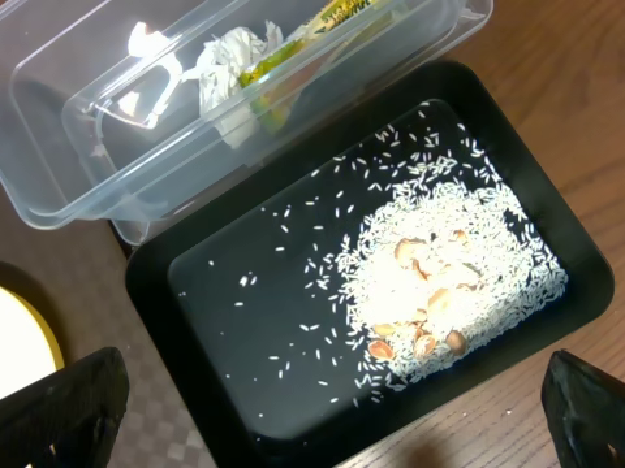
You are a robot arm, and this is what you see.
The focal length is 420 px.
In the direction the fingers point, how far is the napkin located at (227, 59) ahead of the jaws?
Around 24.9 centimeters to go.
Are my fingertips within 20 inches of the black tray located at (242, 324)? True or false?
true
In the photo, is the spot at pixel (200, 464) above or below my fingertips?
The spot at pixel (200, 464) appears below the fingertips in the photo.
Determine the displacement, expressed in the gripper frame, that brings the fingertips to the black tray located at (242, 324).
Shift 6.5 centimeters to the left, 12.0 centimeters down and 18.3 centimeters forward.
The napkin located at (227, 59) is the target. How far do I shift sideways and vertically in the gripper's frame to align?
In the end effector's frame, pointing the fingers straight at the napkin located at (227, 59) calls for a shift of 7.4 centimeters to the left and 5.9 centimeters up.
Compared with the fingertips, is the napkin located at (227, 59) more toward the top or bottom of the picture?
The napkin located at (227, 59) is nearer the top of the picture than the fingertips.
